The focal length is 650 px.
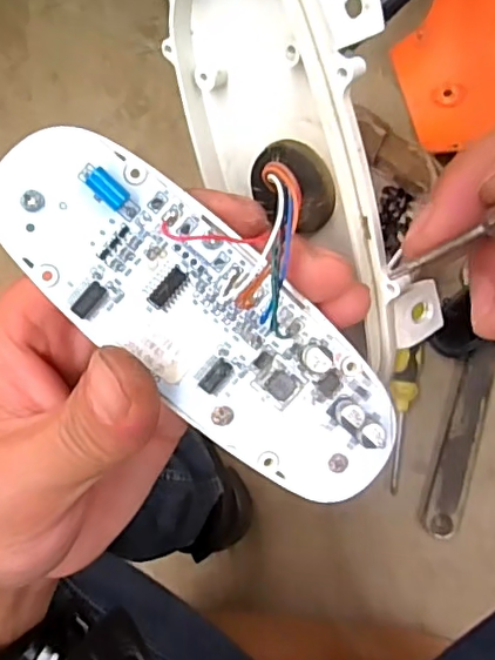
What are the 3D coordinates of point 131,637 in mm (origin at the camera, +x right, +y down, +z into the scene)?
(-44, 113, 243)

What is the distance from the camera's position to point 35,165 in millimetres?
145

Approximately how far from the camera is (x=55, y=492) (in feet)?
0.545

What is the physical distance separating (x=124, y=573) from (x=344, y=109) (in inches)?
13.77

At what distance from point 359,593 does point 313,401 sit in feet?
2.019

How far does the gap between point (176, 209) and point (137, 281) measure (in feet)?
0.063

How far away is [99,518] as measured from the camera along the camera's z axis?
21.7 cm

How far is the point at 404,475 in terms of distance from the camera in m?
0.711

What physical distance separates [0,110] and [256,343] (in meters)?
0.713

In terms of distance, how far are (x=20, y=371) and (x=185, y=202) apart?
0.232 ft

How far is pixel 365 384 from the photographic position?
0.166 meters

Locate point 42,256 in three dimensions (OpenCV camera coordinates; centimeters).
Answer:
(-4.8, -1.7, 14.8)

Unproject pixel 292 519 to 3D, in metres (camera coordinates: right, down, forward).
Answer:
(0.044, 0.200, 0.712)

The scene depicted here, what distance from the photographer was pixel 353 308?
0.167 m

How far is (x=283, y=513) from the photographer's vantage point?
714mm

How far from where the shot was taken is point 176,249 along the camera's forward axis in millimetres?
153

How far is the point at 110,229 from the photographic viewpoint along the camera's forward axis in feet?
0.493
